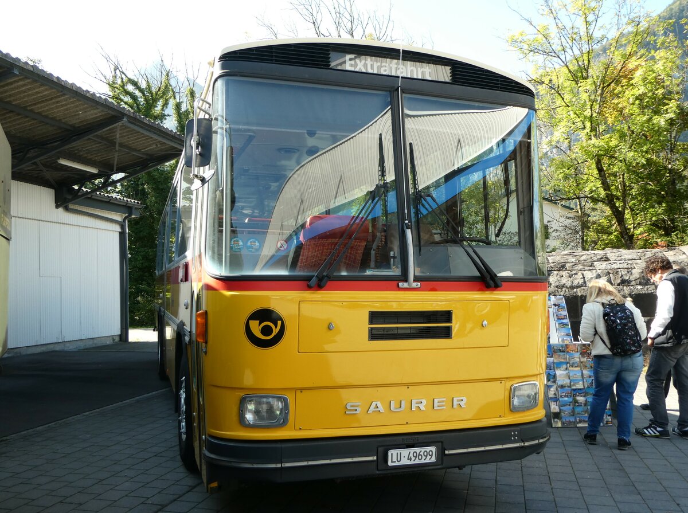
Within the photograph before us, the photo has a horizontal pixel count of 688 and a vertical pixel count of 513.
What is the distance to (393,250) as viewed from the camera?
416cm

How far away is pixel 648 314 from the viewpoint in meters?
9.84

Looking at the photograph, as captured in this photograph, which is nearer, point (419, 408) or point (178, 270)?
point (419, 408)

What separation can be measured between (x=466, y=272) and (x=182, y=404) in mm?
2885

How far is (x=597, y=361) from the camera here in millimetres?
6176

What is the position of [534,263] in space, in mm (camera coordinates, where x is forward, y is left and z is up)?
(4594, -1369, -50)

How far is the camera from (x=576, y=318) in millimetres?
9906

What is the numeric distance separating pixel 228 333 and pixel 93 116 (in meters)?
8.93

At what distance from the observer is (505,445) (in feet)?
13.9

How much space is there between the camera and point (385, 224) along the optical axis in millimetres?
4168

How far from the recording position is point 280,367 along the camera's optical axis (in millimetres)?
3838

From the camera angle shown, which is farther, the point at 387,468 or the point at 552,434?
the point at 552,434

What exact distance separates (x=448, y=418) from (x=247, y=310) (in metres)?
1.51

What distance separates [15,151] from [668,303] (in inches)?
465

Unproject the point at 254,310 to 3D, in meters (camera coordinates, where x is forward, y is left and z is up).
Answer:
(3.82, 0.54, -0.33)

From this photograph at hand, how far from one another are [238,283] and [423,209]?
132 cm

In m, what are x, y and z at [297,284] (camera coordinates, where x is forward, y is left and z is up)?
(3.89, 0.28, -0.17)

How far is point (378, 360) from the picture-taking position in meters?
4.02

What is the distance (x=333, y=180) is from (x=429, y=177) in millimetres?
677

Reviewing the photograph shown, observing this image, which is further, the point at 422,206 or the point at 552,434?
the point at 552,434

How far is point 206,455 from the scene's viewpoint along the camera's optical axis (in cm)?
391

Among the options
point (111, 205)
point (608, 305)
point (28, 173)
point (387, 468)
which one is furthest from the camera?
point (111, 205)

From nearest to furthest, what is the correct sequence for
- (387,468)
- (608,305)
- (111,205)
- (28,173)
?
(387,468) < (608,305) < (28,173) < (111,205)
